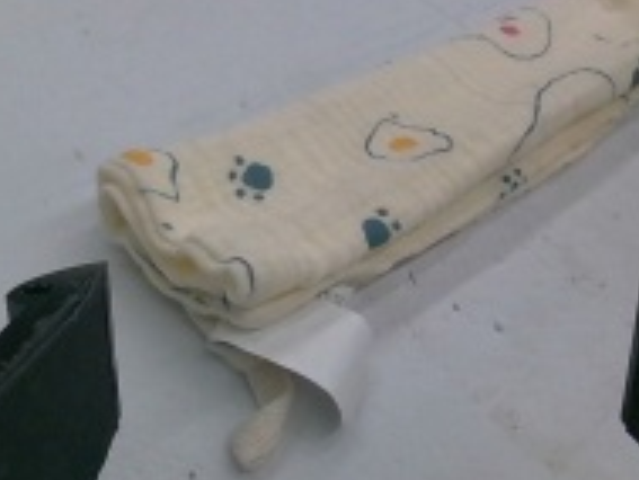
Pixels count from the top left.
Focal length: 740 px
what is distance of the white care tag located at <312, 366> to the camera
[metres] Answer in JSON. -> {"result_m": 0.187}
Depth check: which is nearer the camera, pixel <505, 319> or pixel <150, 353>? Answer in JSON. -> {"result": "pixel <150, 353>"}
pixel <559, 261> further from lens than pixel <539, 397>
Answer in JSON. -> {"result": true}
Which one's further back, pixel <238, 8> or pixel <539, 383>? Answer in JSON. -> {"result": "pixel <238, 8>"}
What is the Euclidean distance between pixel <505, 319> and the white care tag located at <312, 366>, in metres? Answer in JSON. -> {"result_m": 0.075}
Can you tell how far pixel <194, 234> is from the camera, in metres? Answer in JSON. -> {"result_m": 0.190}
